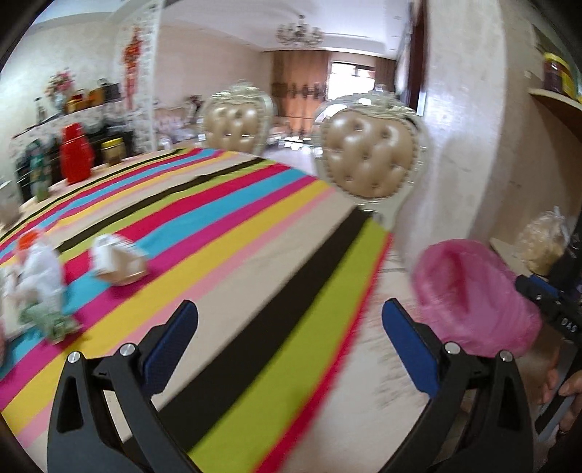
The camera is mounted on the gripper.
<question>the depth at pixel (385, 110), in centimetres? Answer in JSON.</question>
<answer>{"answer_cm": 81.5}</answer>
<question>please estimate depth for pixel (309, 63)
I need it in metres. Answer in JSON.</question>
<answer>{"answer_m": 4.108}</answer>
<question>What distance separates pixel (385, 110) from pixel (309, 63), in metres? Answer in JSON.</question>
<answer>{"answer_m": 4.875}</answer>
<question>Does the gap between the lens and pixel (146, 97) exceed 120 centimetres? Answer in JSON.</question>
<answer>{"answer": true}</answer>
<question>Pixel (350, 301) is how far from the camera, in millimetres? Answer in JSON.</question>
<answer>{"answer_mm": 240}</answer>
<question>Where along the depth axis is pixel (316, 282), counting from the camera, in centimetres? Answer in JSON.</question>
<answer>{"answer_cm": 26.2}</answer>
